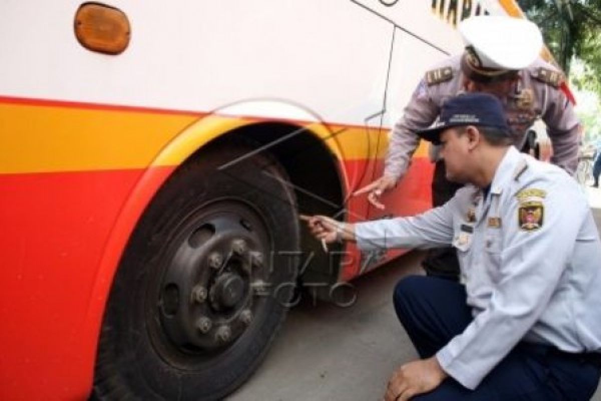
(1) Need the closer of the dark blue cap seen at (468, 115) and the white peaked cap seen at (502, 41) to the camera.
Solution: the dark blue cap
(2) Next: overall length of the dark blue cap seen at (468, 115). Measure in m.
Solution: approx. 0.23 metres
